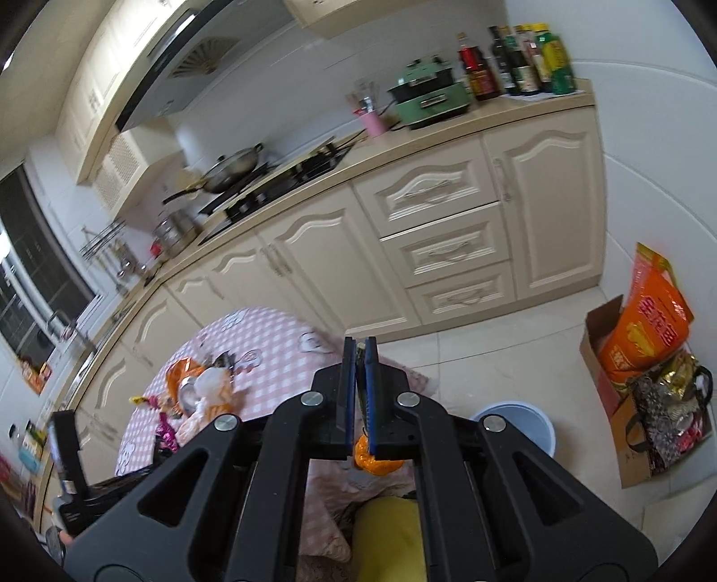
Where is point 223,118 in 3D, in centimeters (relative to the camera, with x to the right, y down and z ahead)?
(-74.2, -85.6, 119.2)

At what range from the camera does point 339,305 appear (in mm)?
1122

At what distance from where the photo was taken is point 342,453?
0.219ft

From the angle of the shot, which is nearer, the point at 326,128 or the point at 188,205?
the point at 326,128

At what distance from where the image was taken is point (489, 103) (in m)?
0.720

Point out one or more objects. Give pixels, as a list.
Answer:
- blue bin [520, 421]
- orange wrapper [375, 461]

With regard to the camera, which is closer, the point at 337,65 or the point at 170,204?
the point at 337,65

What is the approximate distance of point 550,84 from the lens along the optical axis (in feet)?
1.759

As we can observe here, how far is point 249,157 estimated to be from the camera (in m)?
1.099

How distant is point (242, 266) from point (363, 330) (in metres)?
0.585

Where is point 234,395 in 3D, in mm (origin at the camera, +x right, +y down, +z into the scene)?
(-182, 174, 344)

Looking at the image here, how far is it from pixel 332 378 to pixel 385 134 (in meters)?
1.056

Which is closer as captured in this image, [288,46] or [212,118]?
[288,46]

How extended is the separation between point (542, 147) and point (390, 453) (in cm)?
84.6

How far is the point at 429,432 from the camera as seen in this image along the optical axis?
2.50 inches

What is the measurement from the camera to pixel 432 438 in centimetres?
6.1

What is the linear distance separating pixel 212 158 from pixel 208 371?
4.814ft

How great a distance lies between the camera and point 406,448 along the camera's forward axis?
6.5 centimetres
